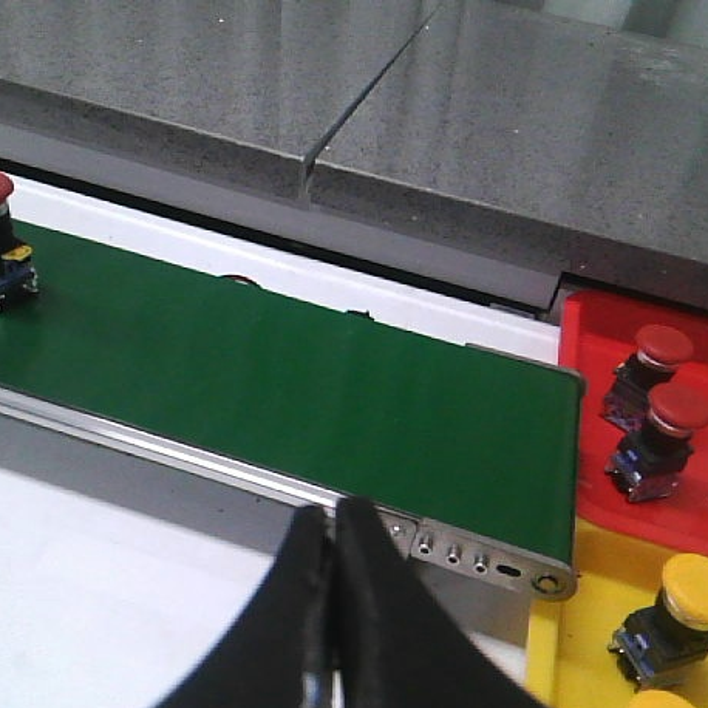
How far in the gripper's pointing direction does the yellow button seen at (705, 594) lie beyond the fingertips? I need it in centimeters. The axial distance from the jaws to the yellow button seen at (705, 594) is 19.9 cm.
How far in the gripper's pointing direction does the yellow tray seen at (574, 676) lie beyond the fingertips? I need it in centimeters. The axial distance from the jaws to the yellow tray seen at (574, 676) is 22.0 cm.
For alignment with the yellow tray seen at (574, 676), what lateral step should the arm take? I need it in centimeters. The left-right offset of the yellow tray seen at (574, 676) with respect to the end effector is 12.4 cm right.
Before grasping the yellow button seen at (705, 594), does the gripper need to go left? No
